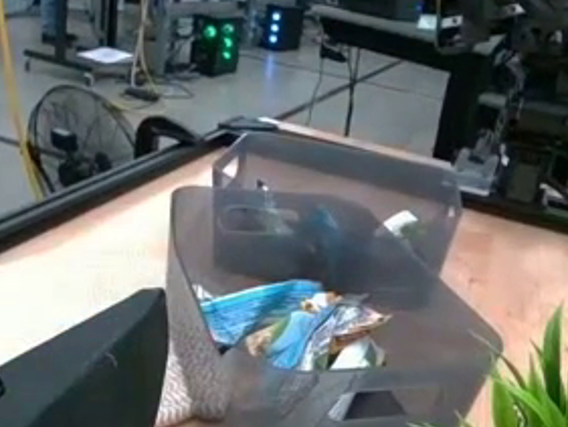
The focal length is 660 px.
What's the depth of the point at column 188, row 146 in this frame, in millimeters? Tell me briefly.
The point at column 188, row 146 lies at roughly 760 mm from the camera.
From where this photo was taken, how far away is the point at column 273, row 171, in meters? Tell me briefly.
The point at column 273, row 171 lies at roughly 0.619 m from the camera.
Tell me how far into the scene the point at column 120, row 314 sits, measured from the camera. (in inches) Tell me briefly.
The range from the camera to the point at column 120, row 314 is 3.8 in.
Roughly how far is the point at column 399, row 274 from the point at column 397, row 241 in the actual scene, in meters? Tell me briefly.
The point at column 399, row 274 and the point at column 397, row 241 are 0.022 m apart.
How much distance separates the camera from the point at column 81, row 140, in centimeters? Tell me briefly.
In camera coordinates, the point at column 81, row 140 has a depth of 210.7 cm.
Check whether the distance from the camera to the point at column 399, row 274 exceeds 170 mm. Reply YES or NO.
YES
